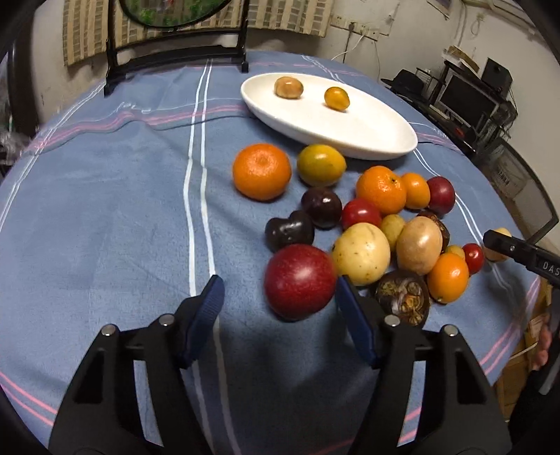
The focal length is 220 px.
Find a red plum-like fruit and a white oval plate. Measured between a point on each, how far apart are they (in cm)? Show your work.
Red plum-like fruit: pixel (299, 280), depth ≈ 9.7 cm
White oval plate: pixel (385, 139), depth ≈ 26.9 cm
Difference across the image ≈ 20.5 cm
Depth difference = 26.9 - 9.7 = 17.2 cm
Distance = sqrt(difference across the image^2 + depth difference^2) = sqrt(20.5^2 + 17.2^2) = 26.8 cm
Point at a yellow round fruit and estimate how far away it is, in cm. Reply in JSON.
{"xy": [360, 253], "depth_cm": 11.3}
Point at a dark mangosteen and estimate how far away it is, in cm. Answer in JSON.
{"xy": [402, 298], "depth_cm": 10.8}
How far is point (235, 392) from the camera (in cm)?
8.1
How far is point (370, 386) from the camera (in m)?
0.09
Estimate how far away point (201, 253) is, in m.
0.13
